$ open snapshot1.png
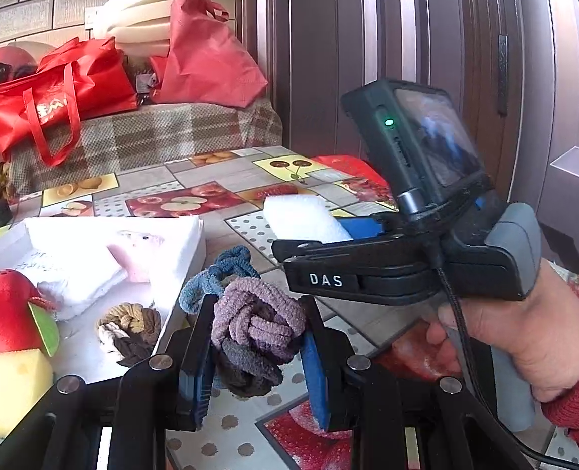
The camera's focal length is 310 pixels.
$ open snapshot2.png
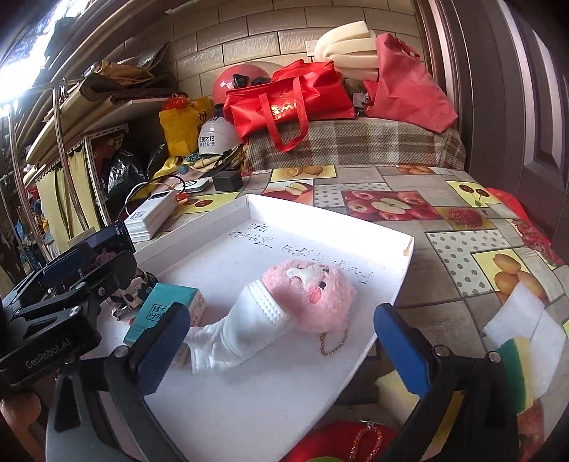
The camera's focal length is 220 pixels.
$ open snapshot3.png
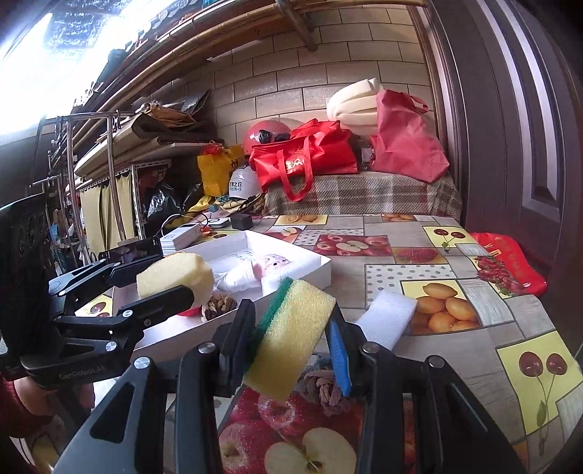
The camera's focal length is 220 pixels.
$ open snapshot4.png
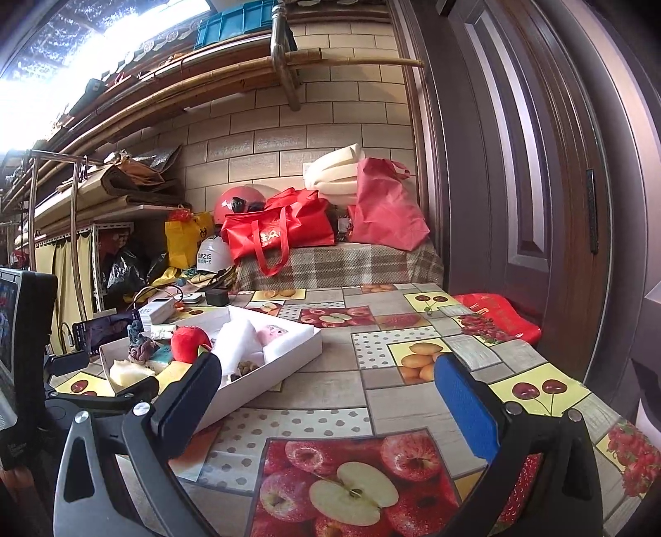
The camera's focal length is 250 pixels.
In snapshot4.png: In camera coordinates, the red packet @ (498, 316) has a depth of 65.2 cm.
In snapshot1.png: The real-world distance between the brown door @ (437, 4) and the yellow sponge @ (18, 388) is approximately 89.2 cm.
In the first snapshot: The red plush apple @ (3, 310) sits 12.7 cm from the camera.
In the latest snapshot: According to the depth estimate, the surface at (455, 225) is 79.4 cm from the camera.
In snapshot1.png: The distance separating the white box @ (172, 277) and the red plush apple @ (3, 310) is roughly 12.6 cm.
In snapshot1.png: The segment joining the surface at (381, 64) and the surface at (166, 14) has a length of 58.7 cm.
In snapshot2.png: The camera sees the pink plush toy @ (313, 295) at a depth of 14.8 cm.
